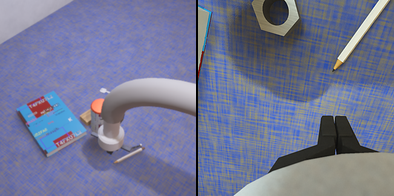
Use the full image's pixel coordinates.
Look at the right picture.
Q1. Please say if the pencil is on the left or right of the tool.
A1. Right

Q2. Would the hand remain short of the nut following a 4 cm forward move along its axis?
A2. Yes

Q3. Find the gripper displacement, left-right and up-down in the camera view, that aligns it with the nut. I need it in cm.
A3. Left by 6.0 cm, then up by 6.9 cm

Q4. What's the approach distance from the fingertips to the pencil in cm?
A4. 8.6 cm

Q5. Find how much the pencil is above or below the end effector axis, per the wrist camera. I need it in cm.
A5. Up by 5.9 cm

